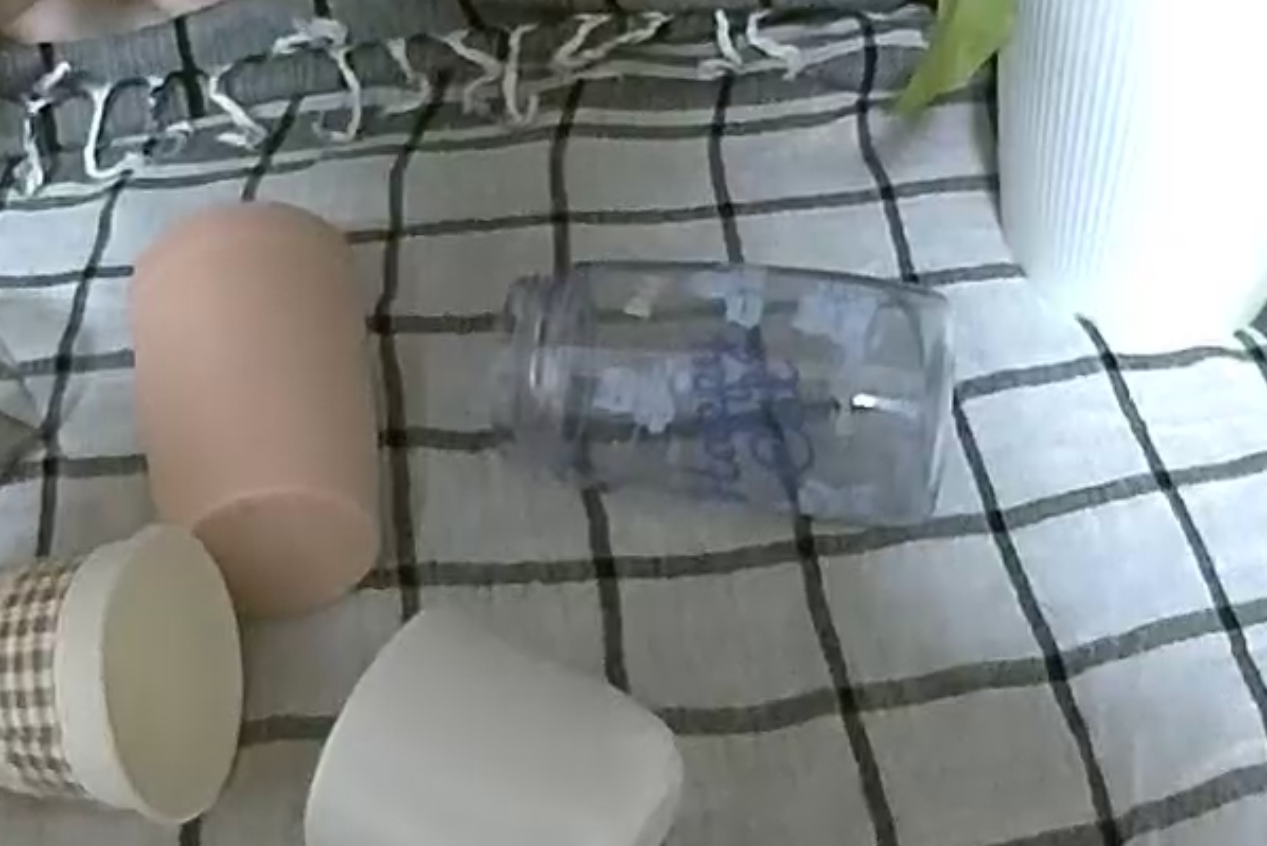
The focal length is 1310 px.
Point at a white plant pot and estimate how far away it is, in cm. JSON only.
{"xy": [1183, 96], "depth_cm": 33.9}
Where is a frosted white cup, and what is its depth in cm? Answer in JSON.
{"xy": [498, 796], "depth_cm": 26.2}
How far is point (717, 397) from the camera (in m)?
0.33
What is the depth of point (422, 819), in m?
0.26
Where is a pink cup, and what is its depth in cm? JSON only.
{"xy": [253, 384], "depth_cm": 33.9}
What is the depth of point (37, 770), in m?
0.29
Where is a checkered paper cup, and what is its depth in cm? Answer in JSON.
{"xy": [64, 681], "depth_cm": 27.6}
